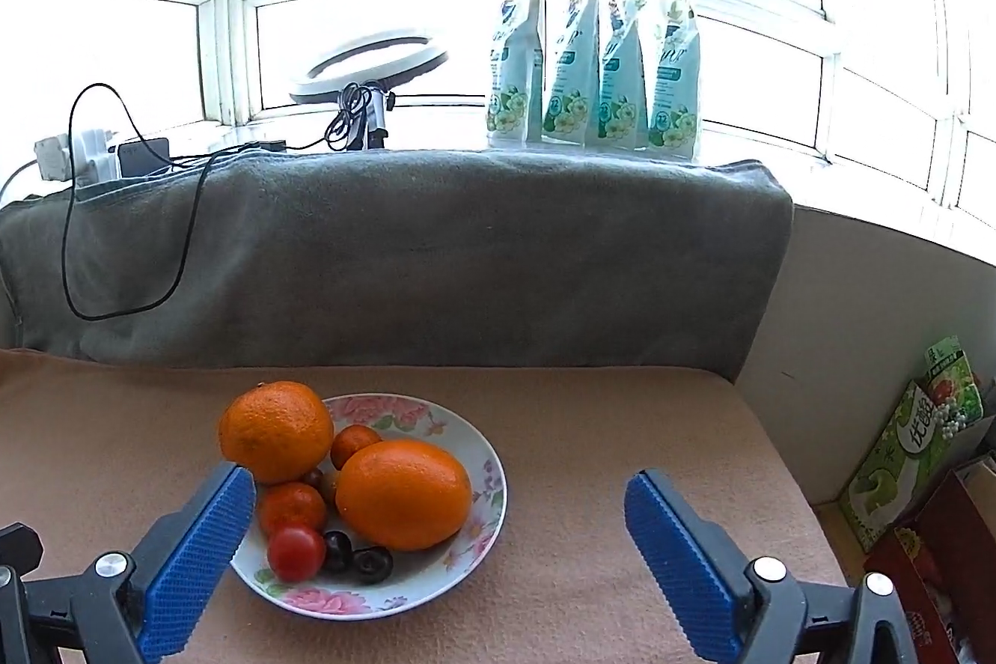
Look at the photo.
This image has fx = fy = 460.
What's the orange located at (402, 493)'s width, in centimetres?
About 7.3 centimetres

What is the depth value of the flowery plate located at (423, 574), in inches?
About 8.9 inches

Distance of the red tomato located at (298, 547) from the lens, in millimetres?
About 216 millimetres

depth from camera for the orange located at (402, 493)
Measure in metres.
About 0.229 metres

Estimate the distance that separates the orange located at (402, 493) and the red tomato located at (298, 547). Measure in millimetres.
About 63 millimetres

